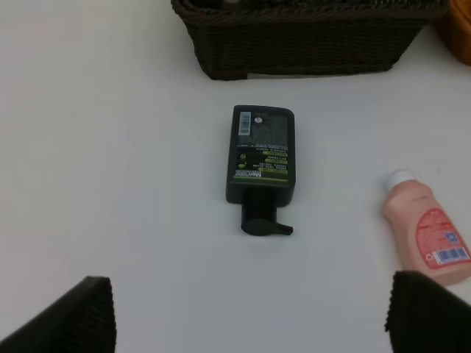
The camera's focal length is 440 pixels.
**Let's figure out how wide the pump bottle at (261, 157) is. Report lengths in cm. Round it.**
around 6 centimetres

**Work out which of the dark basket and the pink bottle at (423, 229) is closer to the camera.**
the pink bottle

